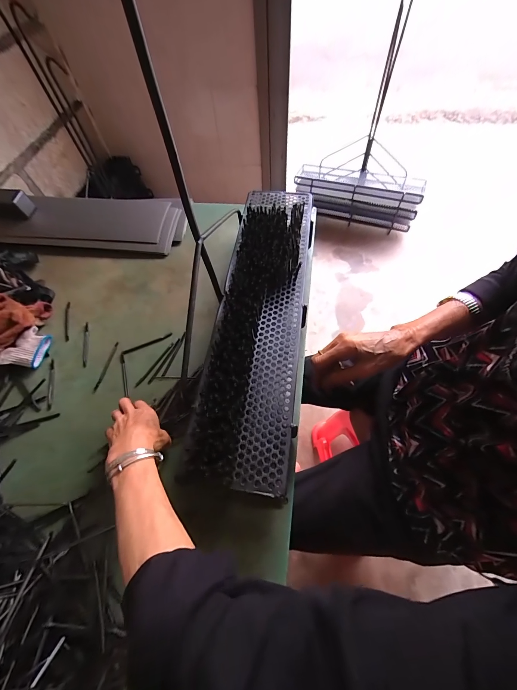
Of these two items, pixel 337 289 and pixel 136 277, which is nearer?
pixel 136 277

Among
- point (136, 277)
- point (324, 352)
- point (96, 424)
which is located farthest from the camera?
point (136, 277)

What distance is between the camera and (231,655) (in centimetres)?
15.5

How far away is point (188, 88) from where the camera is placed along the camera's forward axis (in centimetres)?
108.7

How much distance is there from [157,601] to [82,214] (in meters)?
0.910

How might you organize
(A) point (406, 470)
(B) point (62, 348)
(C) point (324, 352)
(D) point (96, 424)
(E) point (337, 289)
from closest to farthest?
(C) point (324, 352), (A) point (406, 470), (D) point (96, 424), (B) point (62, 348), (E) point (337, 289)

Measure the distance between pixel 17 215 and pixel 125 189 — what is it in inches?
27.73

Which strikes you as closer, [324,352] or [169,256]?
[324,352]

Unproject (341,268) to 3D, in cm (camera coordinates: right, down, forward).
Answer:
(41.7, -38.1, 139.5)

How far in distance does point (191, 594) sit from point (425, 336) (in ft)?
1.222

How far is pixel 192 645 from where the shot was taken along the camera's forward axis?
0.166 m

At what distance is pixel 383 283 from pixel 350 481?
44.28 inches

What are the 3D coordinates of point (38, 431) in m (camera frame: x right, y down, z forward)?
(-0.391, 0.154, 0.495)

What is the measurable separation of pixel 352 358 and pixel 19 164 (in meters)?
1.409

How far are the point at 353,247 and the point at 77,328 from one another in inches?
53.98

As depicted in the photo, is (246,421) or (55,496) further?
(55,496)

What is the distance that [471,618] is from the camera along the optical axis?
5.53 inches

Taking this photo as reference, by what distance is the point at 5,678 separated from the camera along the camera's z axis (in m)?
0.303

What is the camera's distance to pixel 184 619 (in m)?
0.177

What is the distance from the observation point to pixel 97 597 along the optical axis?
364mm

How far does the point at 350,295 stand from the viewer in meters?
1.348

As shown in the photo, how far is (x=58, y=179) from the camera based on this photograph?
1.251 meters

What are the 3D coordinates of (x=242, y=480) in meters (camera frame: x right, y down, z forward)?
(-0.021, 0.173, 0.355)
